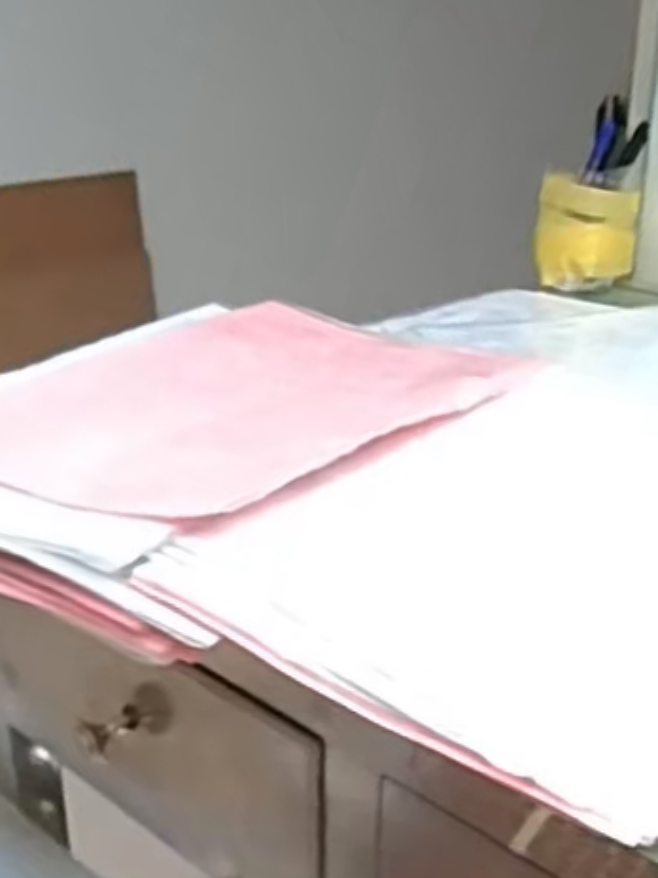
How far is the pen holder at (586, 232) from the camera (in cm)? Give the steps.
Edges: (572, 173), (572, 292)
Real size ~ 9.6 cm
Apparent size = 292 - 173 = 119 px
Focal length ~ 1160 px
Depth = focal length * real size / apparent size = 1160 * 9.6 / 119 = 93.6 cm
